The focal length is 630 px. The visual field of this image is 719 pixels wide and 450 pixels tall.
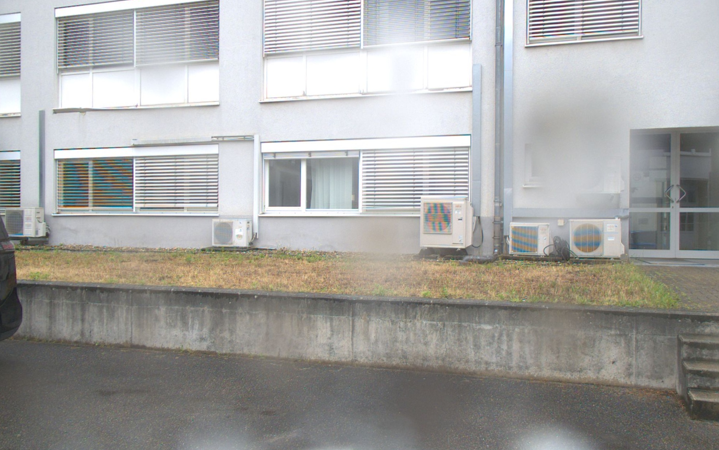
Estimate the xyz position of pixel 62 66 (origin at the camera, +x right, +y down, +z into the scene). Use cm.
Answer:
(-684, -347, 1455)

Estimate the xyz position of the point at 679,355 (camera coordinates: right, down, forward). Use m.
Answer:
(2.80, 1.09, 5.47)

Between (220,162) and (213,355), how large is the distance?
22.6ft

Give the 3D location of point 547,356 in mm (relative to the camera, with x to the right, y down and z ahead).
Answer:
(1746, 1159, 5810)

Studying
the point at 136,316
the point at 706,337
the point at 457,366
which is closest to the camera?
the point at 706,337

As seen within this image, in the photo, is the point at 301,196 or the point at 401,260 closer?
the point at 401,260

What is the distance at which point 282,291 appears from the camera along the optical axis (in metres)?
7.04

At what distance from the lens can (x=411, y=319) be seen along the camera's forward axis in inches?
246

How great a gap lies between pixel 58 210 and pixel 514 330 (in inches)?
476

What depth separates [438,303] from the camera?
245 inches

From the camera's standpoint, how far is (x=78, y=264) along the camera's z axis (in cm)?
1074

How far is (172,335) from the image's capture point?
7097mm

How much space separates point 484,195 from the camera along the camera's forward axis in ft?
37.3

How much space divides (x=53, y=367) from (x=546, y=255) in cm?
757

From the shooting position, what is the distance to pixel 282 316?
6.69 metres

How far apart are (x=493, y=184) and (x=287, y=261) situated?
393 centimetres

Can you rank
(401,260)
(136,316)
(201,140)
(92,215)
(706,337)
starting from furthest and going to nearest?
(92,215) > (201,140) > (401,260) > (136,316) > (706,337)

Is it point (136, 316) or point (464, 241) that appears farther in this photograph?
point (464, 241)

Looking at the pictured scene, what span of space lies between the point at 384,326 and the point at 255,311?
4.78ft

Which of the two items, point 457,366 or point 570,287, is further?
point 570,287

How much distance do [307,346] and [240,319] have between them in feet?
2.72

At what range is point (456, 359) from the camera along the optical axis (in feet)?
20.0

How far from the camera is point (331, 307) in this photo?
6.51 metres
